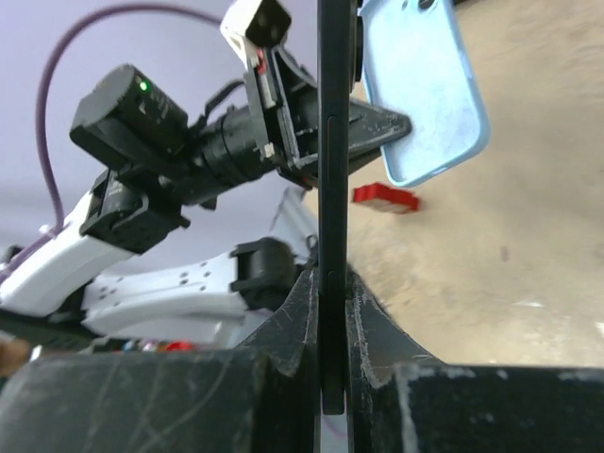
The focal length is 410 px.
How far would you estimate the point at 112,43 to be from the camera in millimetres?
640

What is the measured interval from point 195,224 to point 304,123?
0.56m

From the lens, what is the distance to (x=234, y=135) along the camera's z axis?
317 mm

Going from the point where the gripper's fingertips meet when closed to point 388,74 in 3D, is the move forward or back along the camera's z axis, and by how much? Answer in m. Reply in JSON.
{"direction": "forward", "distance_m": 0.142}

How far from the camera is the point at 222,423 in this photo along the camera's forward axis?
3.1cm

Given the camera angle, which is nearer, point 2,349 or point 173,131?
point 173,131

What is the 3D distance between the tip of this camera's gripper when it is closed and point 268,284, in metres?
0.35

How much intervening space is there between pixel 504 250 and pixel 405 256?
0.450 ft

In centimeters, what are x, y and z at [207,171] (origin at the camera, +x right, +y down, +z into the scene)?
(-7.5, -4.4, 33.4)

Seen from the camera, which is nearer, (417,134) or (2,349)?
(417,134)

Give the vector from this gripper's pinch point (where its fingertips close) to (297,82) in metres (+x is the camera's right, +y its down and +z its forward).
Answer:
(-0.014, -0.134, 0.155)

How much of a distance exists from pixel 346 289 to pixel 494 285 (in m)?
0.29

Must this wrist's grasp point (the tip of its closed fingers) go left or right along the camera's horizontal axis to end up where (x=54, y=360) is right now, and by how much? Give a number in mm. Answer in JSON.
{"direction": "left", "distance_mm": 32}

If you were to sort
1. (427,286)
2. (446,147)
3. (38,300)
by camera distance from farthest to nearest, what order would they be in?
(38,300) → (427,286) → (446,147)

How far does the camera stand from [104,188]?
39.1cm

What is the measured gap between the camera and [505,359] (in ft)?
1.10

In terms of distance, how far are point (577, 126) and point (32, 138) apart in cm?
77.8

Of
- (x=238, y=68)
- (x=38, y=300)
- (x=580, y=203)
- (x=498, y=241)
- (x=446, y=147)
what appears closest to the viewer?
(x=446, y=147)

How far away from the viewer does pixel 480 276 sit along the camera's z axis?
0.38 meters

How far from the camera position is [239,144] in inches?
12.45

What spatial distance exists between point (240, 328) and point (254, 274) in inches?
17.29

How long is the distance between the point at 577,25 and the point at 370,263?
33.7 centimetres

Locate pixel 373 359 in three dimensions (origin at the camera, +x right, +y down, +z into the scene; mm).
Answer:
(13, 24, 73)

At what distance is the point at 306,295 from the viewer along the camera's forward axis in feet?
0.38

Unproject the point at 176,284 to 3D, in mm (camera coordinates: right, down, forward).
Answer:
(-155, 72, 521)

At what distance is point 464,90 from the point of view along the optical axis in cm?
24.0

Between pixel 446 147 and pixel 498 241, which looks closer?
pixel 446 147
